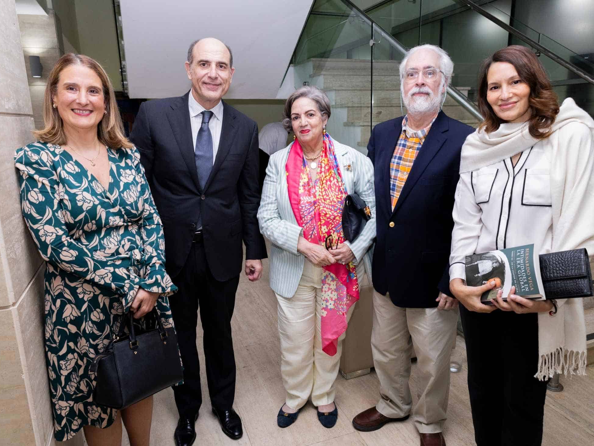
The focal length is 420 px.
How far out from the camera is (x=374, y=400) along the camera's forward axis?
2356 mm

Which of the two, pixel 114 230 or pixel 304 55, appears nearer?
pixel 114 230

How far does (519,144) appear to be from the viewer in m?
1.36

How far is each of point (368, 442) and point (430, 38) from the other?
3.74 meters

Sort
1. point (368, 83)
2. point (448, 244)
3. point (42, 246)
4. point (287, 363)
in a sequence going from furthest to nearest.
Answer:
point (368, 83)
point (287, 363)
point (448, 244)
point (42, 246)

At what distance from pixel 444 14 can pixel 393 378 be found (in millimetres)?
3982

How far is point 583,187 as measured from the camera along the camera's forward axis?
48.8 inches

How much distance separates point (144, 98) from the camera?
5573 mm

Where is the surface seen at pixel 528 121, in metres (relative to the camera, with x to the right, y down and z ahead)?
(0.75, -0.33, 1.36)

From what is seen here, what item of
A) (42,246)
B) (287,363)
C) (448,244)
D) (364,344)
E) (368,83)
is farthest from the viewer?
(368,83)

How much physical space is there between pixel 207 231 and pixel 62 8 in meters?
4.48

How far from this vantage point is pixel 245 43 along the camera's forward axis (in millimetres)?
4165

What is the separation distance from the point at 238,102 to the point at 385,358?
547cm

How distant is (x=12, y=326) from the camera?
48.5 inches

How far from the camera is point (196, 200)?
1.84 m

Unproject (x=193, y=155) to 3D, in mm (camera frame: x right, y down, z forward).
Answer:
(-455, -299, 1837)

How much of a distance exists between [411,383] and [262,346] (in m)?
1.05

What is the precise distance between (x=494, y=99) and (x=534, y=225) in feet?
1.43

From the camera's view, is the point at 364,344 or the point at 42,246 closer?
the point at 42,246

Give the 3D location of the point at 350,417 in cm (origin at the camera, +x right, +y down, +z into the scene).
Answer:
(28, 103, 222)

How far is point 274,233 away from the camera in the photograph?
1962 millimetres

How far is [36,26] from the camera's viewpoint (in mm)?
4008

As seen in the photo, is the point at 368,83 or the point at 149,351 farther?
the point at 368,83
